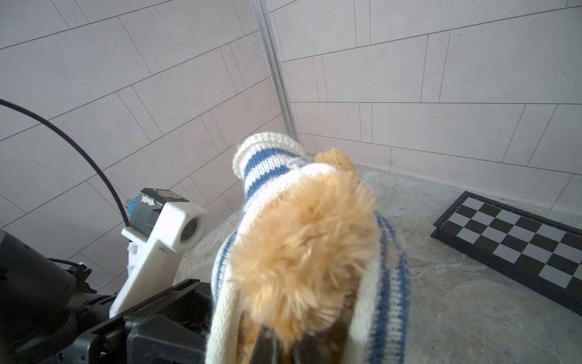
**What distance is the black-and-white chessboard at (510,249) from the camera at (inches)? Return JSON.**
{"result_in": 14.1}

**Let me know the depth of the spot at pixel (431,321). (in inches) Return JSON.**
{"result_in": 13.7}

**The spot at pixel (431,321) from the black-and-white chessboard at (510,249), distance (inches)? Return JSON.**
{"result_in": 7.3}

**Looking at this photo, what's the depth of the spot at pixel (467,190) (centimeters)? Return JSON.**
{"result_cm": 52.6}

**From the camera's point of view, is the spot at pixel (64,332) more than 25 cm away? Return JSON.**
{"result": false}

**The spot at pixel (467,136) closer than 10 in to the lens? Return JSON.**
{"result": false}

